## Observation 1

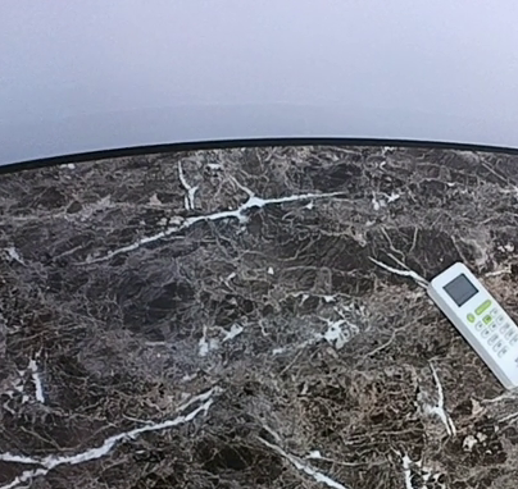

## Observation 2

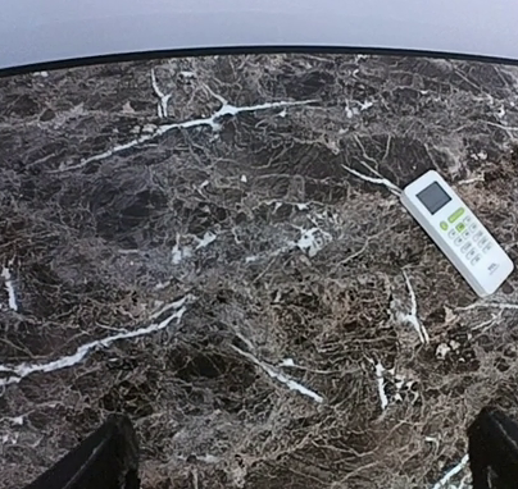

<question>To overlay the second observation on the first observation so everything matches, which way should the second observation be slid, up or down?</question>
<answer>Down.</answer>
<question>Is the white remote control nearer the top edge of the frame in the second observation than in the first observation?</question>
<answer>Yes.</answer>
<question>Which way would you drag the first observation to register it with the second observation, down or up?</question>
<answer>Up.</answer>
